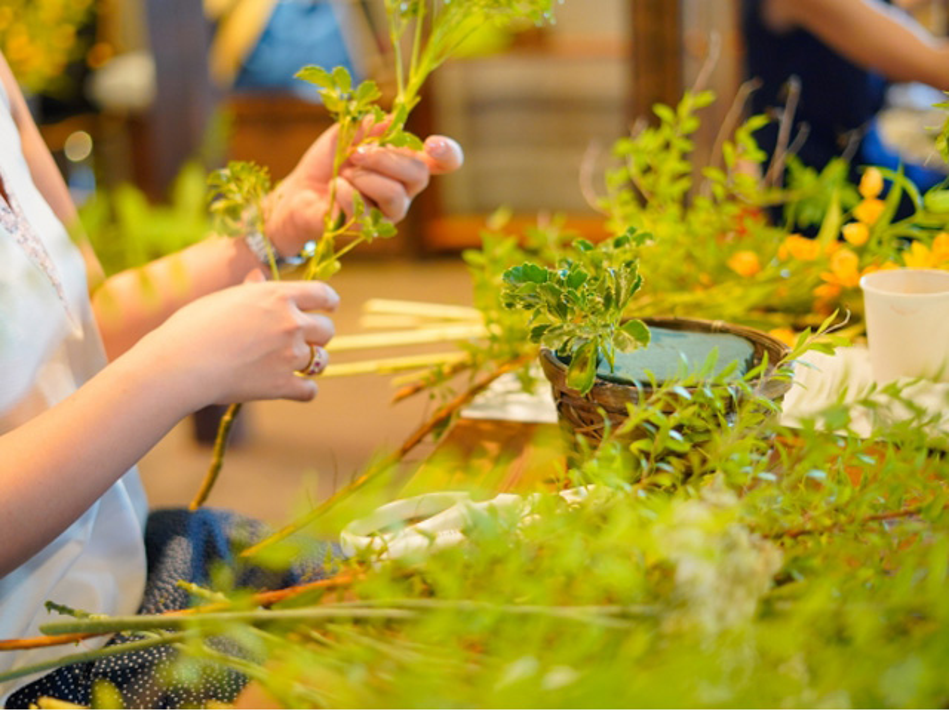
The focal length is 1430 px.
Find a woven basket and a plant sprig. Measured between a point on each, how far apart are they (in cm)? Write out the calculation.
Woven basket: at (617, 394), depth: about 93.4 cm
Plant sprig: at (583, 304), depth: about 93.4 cm
Offset across the image: about 6.3 cm
Depth offset = 93.4 - 93.4 = 0.0 cm
Distance = sqrt(offset across the image^2 + depth offset^2) = sqrt(6.3^2 + 0.0^2) = 6.3 cm
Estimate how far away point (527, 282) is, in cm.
93.4
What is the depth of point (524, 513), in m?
0.816
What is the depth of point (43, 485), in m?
0.961
